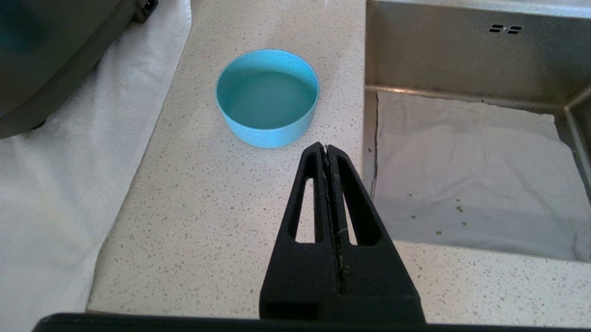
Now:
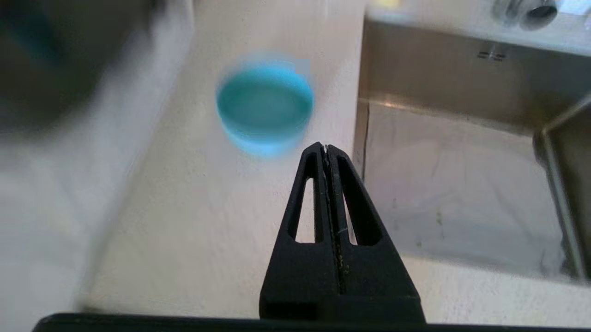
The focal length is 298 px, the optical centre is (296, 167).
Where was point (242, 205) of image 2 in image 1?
[249, 199]
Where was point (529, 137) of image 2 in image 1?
[550, 115]
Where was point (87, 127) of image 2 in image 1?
[87, 127]
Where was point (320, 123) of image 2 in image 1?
[327, 113]
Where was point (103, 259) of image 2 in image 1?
[108, 261]
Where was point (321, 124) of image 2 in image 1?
[328, 114]
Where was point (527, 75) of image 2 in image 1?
[545, 47]
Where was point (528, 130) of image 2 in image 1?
[549, 108]
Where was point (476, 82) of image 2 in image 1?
[489, 60]
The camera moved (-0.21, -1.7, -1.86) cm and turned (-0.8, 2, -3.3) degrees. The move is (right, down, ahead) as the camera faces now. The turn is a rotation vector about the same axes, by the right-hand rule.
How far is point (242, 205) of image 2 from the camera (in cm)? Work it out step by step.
In image 1: (249, 199)
Lens distortion: small
With the camera's turn undone = (249, 199) rotated by (0.8, -2, 3.3) degrees = (237, 192)
Disparity in y = 192 - 205 = -13 px
Pixels from centre = 192 - 167 = 25 px
Depth = (focal length * move down - pixels from centre * move ahead) / disparity = (298 * (-1.7) - 25 * (-1.86)) / (-13) = (-506.6 - (-46.5)) / (-13) = -460.1 / (-13) = 35.4 cm
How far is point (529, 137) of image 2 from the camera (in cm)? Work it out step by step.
In image 1: (550, 115)
Lens distortion: small
With the camera's turn undone = (550, 115) rotated by (0.8, -2, 3.3) degrees = (536, 126)
Disparity in y = 126 - 137 = -11 px
Pixels from centre = 126 - 167 = -41 px
Depth = (focal length * move down - pixels from centre * move ahead) / disparity = (298 * (-1.7) - (-41) * (-1.86)) / (-11) = (-506.6 - 76.26) / (-11) = -582.86 / (-11) = 53.0 cm
